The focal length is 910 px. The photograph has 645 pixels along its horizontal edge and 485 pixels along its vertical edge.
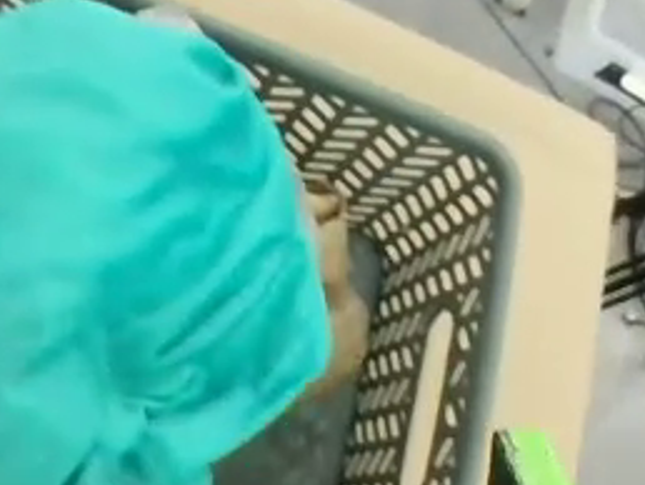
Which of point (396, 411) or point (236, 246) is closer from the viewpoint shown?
point (236, 246)

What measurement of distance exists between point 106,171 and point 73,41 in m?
0.041

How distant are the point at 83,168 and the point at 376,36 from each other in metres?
0.341

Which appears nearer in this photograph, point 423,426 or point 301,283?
point 301,283

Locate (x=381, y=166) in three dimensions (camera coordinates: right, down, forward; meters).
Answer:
(0.027, -0.036, 0.421)

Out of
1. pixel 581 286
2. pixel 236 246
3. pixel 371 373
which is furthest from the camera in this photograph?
pixel 581 286

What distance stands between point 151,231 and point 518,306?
1.074 feet

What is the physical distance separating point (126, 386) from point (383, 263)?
258 mm

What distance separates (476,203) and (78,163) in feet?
0.730

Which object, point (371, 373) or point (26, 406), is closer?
point (26, 406)

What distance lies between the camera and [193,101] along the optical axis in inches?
9.52

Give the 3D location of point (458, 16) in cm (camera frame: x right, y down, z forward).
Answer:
(26.0, -44.0, 171.0)

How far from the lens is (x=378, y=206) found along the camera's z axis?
456 mm

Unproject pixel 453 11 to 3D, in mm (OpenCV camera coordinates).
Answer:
(250, -450, 1709)

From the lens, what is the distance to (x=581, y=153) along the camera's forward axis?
567 mm

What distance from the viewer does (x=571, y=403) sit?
0.507m

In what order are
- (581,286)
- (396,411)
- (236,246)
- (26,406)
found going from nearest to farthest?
(26,406)
(236,246)
(396,411)
(581,286)

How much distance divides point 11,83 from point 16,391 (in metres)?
0.082

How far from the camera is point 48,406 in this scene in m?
0.207

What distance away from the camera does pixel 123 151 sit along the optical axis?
231 mm

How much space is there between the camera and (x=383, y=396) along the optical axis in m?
0.423

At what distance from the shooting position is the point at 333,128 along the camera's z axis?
1.323 feet

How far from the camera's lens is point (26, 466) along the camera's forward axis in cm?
20.7
